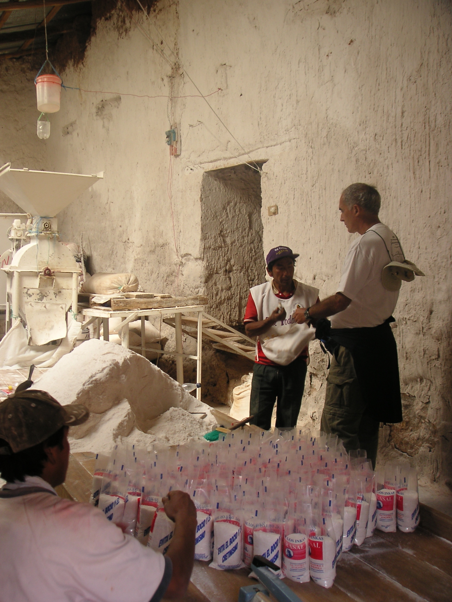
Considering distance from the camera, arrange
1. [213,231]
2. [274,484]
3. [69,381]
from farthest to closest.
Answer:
[213,231]
[69,381]
[274,484]

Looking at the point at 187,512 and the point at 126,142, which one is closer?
the point at 187,512

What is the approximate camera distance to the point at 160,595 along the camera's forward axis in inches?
38.5

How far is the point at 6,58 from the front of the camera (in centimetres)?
852

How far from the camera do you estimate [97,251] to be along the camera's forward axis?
25.4ft

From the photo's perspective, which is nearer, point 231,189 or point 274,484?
point 274,484

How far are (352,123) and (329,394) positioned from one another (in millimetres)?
2211

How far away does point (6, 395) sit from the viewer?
329cm

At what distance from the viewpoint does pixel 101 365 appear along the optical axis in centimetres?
256

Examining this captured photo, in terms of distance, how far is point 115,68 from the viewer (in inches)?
267

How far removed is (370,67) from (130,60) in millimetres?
4212

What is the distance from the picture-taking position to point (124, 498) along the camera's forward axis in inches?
54.2

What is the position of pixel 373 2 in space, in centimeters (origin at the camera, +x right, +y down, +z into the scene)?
(107, -217, 333)

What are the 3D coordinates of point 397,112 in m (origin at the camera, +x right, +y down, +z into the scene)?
(1.21, -1.33, 3.22)

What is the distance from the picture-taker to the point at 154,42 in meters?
5.96

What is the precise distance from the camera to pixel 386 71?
327cm

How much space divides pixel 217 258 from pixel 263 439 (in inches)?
150

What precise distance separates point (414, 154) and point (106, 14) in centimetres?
586

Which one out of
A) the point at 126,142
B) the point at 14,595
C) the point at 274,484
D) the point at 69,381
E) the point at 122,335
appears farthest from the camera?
the point at 126,142

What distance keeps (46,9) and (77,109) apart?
1514mm

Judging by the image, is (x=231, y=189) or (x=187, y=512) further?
(x=231, y=189)

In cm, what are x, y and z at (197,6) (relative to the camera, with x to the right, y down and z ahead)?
(-32, -330, 513)

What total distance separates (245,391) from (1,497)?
373 centimetres
